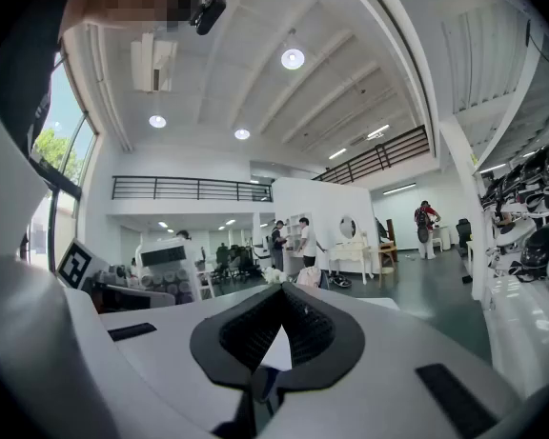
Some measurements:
How far from the camera would you say point 297,181 is? Roughly is fine.
Approximately 4.8 m.
Point 402,223 or point 165,227: which one is nearer the camera?
Point 402,223.
Is point 360,211 at less than 1 m from the camera?
No.
If I'm looking through this camera, how far away is point 396,109? Roughly is fine.
Approximately 4.0 m.
Is point 259,208 less than 4 m out from the lens?
No.
How far from the camera would you say point 239,84 is? Roughly is fine.
Approximately 3.7 m.
